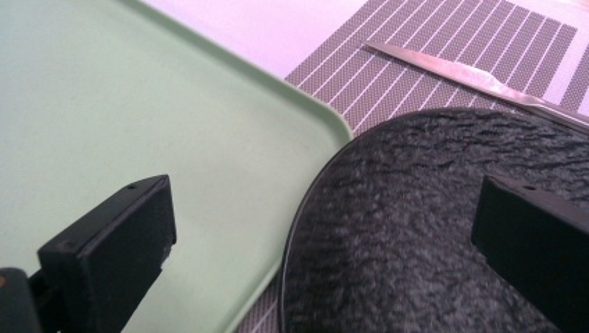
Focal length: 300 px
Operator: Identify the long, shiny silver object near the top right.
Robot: a knife
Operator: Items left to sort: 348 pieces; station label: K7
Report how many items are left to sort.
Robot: 348 pieces
Operator: What's nearer the camera in this picture, point (514, 265) or the black round plate at (417, 208)?
Robot: point (514, 265)
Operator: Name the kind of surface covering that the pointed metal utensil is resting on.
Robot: a patterned placemat
Operator: Determine the distance from the black round plate at (417, 208) to point (135, 52). (Unit: cm)
Robot: 21.6 centimetres
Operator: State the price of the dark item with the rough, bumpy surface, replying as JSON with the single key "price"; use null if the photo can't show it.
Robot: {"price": null}
